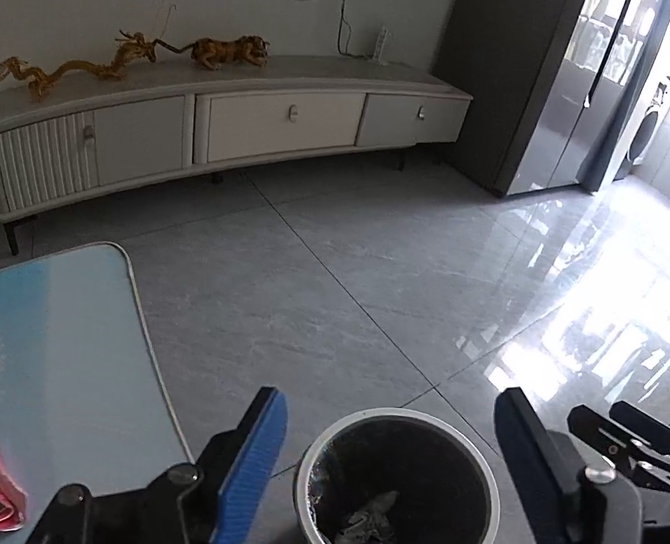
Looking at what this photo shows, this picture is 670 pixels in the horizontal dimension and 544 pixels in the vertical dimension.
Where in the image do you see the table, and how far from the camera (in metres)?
[64, 343], 0.277 metres

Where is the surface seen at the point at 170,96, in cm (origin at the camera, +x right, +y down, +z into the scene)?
(-46.3, -47.4, 98.4)

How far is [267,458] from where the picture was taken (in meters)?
0.095

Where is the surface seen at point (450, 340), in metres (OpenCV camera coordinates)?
(0.293, 0.175, 1.005)

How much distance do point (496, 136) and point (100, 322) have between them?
5.621 ft

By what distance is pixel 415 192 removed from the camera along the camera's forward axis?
5.195ft

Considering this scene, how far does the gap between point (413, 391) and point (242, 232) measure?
675 mm

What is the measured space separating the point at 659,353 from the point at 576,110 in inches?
45.58

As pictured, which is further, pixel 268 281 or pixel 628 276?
pixel 628 276

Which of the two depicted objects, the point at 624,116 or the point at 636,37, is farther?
the point at 624,116

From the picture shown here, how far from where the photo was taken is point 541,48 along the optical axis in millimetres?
1309

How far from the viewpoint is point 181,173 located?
116.9cm

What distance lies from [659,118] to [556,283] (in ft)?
8.393

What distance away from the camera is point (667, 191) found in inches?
106.53

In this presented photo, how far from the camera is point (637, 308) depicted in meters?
1.294

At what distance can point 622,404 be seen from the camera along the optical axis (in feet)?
0.705

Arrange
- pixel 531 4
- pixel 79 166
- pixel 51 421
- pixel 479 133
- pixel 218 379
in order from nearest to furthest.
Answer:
pixel 51 421 < pixel 218 379 < pixel 79 166 < pixel 531 4 < pixel 479 133

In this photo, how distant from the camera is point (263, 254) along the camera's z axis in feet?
3.734
